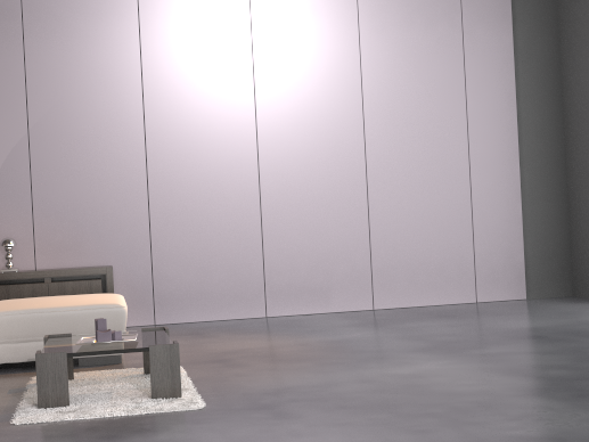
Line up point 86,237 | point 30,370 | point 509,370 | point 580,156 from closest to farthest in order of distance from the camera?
point 509,370 < point 30,370 < point 86,237 < point 580,156

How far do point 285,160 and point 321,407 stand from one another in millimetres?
4716

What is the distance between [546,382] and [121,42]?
209 inches

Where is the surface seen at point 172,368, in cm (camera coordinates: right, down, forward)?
(-61, 74, 502)

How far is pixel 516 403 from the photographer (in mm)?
4494

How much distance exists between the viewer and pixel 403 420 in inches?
167

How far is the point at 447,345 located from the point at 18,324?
2743 mm

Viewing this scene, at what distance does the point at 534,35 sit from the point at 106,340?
5976mm

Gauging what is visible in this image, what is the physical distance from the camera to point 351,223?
9.25 meters

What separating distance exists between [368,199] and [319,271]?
2.63 feet

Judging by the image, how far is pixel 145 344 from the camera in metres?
5.14

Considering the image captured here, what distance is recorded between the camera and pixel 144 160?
8.89 m

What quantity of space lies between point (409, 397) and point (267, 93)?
4.82 meters

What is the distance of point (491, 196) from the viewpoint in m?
9.51

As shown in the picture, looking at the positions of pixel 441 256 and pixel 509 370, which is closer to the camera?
pixel 509 370

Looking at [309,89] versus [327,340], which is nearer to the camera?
[327,340]

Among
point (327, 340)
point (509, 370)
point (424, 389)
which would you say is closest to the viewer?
point (424, 389)

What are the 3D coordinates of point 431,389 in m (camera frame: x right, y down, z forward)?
(0.67, 0.83, 4.98)

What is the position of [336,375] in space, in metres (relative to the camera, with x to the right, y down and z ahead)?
(0.23, 0.85, 5.56)

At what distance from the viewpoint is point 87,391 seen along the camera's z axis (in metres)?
5.36

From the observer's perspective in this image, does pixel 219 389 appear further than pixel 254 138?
No

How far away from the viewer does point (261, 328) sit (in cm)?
818

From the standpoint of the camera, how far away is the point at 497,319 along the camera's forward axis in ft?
26.1
